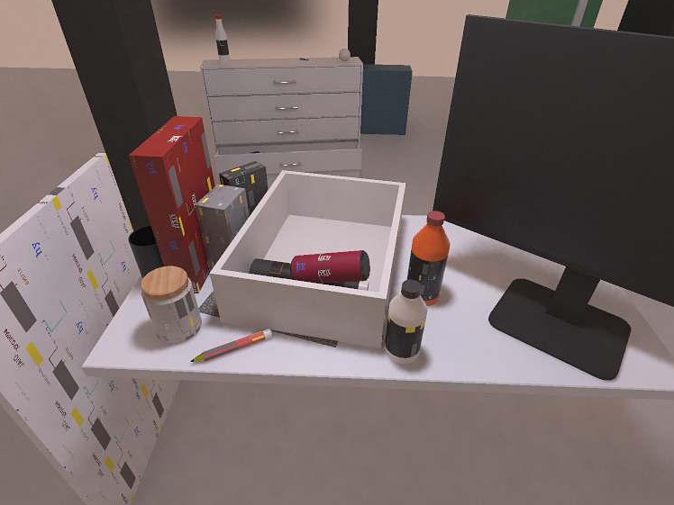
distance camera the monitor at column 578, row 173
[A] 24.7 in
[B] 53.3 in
[A]

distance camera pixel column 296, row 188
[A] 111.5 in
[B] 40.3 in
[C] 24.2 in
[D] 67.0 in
[B]

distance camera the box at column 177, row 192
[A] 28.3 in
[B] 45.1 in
[A]

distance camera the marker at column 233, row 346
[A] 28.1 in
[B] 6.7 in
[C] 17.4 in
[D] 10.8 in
[A]

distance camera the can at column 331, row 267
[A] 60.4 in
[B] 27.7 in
[B]

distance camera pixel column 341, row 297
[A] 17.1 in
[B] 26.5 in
[B]

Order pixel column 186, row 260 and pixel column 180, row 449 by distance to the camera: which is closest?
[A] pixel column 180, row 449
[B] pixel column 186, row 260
[B]

